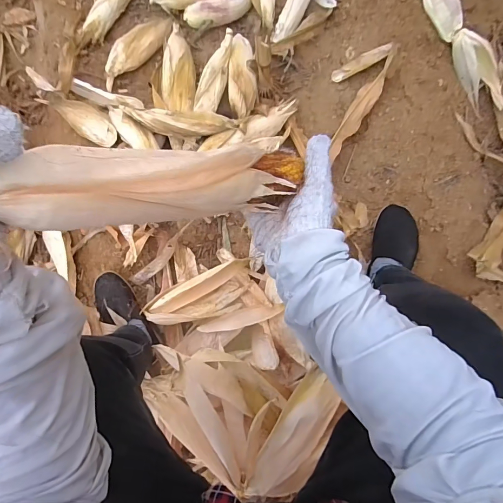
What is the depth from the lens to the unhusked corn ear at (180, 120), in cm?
82.8
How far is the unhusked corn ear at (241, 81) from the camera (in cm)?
83.2
